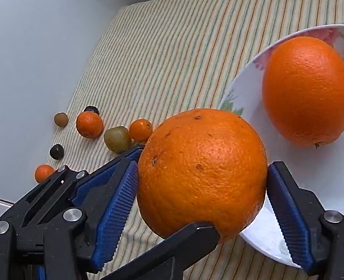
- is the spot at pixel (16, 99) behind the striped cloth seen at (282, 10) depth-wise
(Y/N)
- Y.
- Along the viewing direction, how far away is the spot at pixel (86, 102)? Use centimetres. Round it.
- In camera coordinates, the spot at pixel (86, 102) has a depth of 41 cm.
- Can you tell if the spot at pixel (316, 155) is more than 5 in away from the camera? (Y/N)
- Y.
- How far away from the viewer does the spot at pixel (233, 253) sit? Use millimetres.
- Seen from the camera, the spot at pixel (233, 253) lies at a depth of 190 mm.
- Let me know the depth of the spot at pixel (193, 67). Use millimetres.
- The distance from the camera to the spot at pixel (193, 67) is 284 mm.
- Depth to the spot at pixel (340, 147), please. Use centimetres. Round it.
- The spot at pixel (340, 147) has a depth from the camera of 16 cm.
